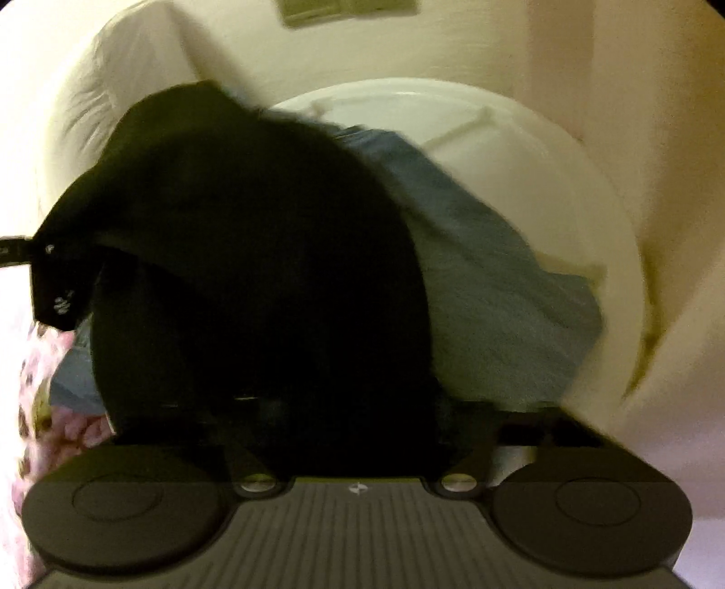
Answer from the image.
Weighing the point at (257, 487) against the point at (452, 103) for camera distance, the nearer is the point at (257, 487).
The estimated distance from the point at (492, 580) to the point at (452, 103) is 34.7 cm.
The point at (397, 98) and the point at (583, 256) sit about 24.5 cm from each other.
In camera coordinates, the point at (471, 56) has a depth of 31.9 cm.
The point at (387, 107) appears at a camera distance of 30.1 cm.
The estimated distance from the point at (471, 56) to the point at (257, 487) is 46.2 cm.
